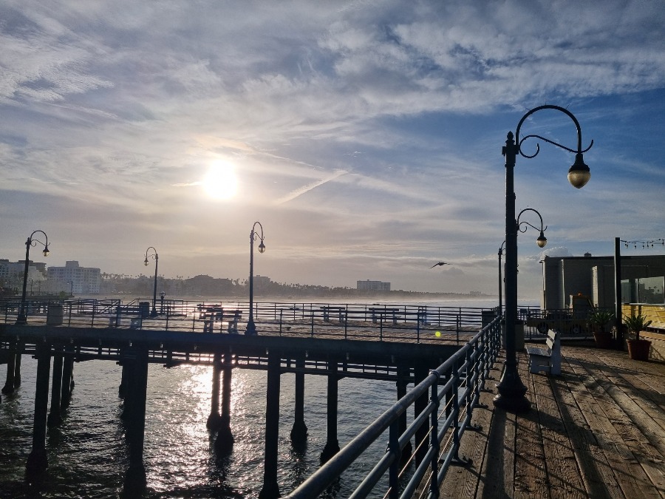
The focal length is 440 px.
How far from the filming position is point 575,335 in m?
22.1

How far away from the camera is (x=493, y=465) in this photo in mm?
4973

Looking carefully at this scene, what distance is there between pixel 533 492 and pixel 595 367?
31.5 feet

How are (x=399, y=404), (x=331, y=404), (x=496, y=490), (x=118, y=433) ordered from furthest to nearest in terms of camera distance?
1. (x=118, y=433)
2. (x=331, y=404)
3. (x=496, y=490)
4. (x=399, y=404)

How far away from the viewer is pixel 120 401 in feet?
96.1

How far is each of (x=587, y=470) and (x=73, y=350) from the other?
2861 centimetres

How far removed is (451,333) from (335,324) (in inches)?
269

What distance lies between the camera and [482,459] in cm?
512

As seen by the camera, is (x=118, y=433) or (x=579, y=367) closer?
(x=579, y=367)

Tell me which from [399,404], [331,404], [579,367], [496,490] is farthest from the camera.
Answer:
[331,404]

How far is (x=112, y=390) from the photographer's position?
1294 inches

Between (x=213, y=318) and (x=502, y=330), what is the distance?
1508 centimetres

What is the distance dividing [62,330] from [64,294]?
214ft

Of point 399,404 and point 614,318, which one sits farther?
point 614,318

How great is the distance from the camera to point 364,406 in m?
30.2

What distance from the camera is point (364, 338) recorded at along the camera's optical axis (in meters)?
19.8

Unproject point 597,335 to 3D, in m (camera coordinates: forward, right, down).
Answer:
(17.28, 10.38, 3.36)

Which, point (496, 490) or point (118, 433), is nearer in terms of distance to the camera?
point (496, 490)

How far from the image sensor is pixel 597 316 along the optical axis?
18.4 m

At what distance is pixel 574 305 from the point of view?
92.5ft

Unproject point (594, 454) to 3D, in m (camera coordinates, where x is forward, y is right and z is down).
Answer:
(5.46, 3.24, 2.53)

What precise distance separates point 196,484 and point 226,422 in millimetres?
4397

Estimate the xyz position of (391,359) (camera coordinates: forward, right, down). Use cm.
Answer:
(1842, 245, 460)
